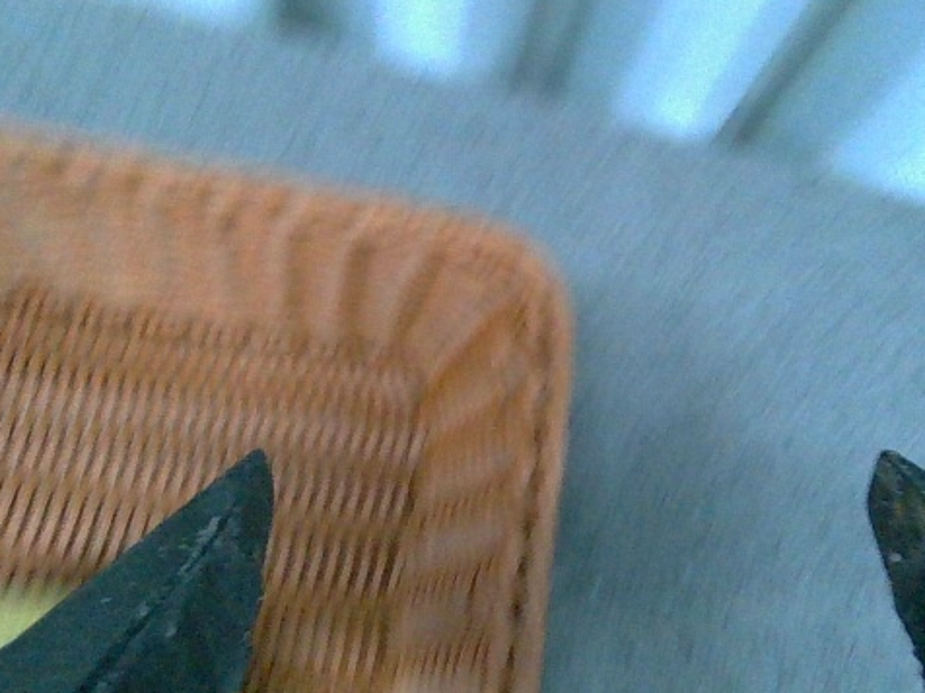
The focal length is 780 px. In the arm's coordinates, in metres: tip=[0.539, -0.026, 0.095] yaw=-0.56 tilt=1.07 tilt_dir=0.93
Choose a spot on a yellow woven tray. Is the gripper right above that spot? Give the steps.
Yellow woven tray: at (100, 327)
Spot straight below the gripper: (442, 625)
Gap right in the picture ≈ -0.126 m
Gap up in the picture ≈ 0.098 m
Picture right, in the arm's axes = (cos(yaw), sin(yaw)) = (cos(-0.56), sin(-0.56)) = (0.847, -0.531)
Picture up, in the arm's axes = (-sin(yaw), cos(yaw)) = (0.531, 0.847)
Move = gap right · picture right + gap up · picture up = -0.126 · (0.847, -0.531) + 0.098 · (0.531, 0.847) = (-0.055, 0.150) m
Target = tip + move = (0.539, -0.026) + (-0.055, 0.150) = (0.484, 0.124) m
Distance to move = √((-0.055)² + 0.150²) = 0.160 m
Lined up (within 0.02 m)? 0.160 ≥ 0.02, so no
